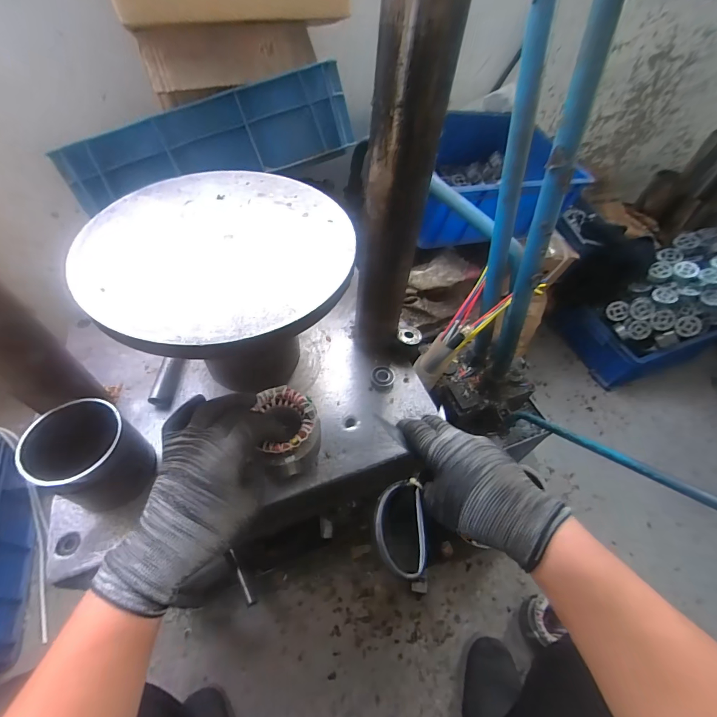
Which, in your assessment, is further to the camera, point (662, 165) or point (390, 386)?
point (662, 165)

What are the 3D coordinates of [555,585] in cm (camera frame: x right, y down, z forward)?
(15.1, 17.4, 27.7)

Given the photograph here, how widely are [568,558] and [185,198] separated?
490mm

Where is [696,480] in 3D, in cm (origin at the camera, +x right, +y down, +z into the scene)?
(83.1, 30.0, 88.9)

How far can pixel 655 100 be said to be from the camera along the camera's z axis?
1.032m

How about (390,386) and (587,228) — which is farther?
(587,228)

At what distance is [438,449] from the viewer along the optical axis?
0.336 metres

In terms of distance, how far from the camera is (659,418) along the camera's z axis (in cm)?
91.7

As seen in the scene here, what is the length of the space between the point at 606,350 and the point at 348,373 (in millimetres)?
774

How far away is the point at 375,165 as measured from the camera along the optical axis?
33.4 centimetres

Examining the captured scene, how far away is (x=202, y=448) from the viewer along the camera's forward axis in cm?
30.4

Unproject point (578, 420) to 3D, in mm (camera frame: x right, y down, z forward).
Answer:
(569, 159, 937)

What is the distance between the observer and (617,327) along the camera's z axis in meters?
0.905

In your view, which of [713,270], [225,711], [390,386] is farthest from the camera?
[713,270]

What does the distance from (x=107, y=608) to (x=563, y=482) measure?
89.2 cm

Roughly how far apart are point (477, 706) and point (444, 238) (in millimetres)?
824

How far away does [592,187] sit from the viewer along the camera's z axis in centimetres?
109.5

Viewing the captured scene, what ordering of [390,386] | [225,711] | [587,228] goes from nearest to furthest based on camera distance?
[390,386], [225,711], [587,228]

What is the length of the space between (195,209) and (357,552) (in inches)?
26.77

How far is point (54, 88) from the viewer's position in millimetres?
617

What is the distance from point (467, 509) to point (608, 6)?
0.419 meters

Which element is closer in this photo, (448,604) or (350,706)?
(350,706)

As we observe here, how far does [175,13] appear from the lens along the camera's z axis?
0.467 m
